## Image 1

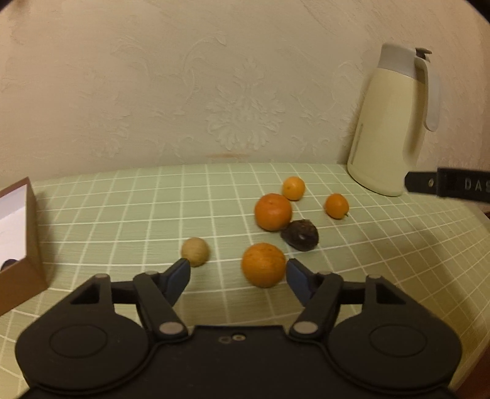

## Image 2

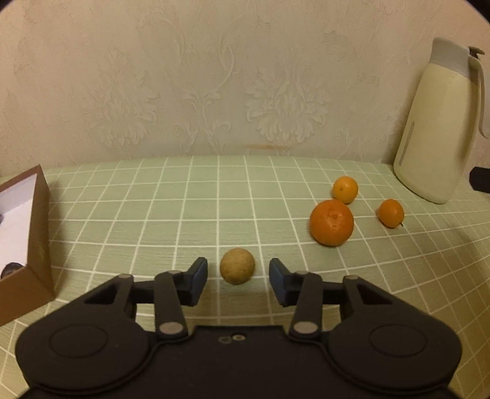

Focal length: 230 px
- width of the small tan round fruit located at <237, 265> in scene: 2.6 centimetres
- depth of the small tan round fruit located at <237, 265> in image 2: 16.1 centimetres
